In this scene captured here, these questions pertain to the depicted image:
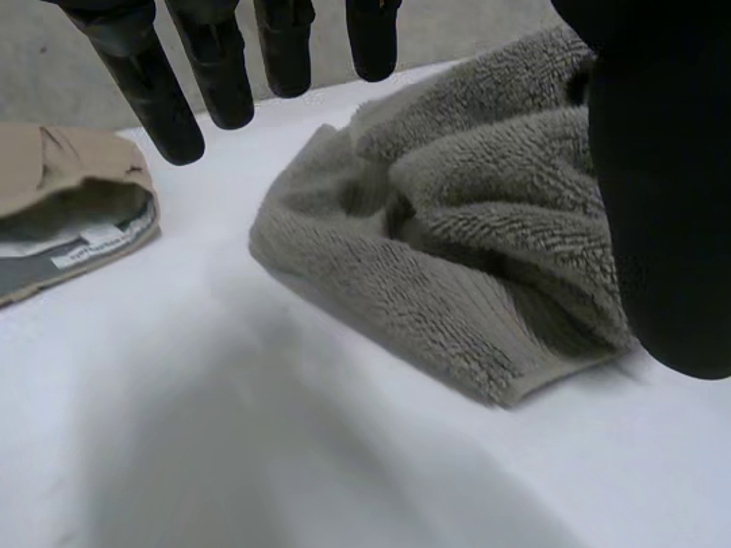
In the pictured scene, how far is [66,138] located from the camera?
423 millimetres

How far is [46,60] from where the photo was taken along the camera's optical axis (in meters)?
0.601

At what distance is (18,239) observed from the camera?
1.062 ft

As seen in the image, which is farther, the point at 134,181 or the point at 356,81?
the point at 356,81

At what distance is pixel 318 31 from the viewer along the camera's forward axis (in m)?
0.728

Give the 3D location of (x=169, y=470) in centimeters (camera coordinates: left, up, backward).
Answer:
(6.4, -6.4, -17.5)

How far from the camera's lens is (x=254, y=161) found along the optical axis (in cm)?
45.9

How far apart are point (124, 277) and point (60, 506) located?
150mm

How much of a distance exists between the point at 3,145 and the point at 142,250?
0.194 metres

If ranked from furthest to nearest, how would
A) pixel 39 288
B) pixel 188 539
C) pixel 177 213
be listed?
pixel 177 213 → pixel 39 288 → pixel 188 539

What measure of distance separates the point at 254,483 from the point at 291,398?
0.123 ft

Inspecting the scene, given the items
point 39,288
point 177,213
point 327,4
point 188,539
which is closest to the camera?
point 188,539

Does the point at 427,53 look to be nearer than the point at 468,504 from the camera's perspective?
No

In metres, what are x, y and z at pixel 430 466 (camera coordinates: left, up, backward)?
(-0.021, -0.063, -0.170)

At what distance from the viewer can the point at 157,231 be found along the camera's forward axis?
341 millimetres

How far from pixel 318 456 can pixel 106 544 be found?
0.216 ft

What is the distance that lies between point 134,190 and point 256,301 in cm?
14.4

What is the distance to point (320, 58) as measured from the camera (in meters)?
0.745

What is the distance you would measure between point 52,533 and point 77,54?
60.1cm

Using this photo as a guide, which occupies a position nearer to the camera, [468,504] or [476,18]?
[468,504]

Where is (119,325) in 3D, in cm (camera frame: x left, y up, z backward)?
(11.5, -2.4, -25.3)

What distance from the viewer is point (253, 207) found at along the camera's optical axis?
1.194 feet

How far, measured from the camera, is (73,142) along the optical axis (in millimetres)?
416
